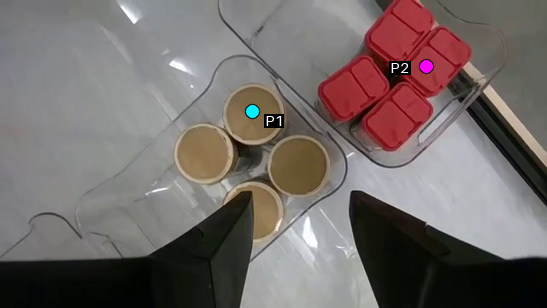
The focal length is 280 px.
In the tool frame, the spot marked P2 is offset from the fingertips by 14.0 cm to the right, 4.1 cm up and 19.7 cm forward.
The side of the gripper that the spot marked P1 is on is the left.
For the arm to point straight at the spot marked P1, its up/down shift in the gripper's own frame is 0.1 cm up.
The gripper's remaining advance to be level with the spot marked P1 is 16.5 cm.
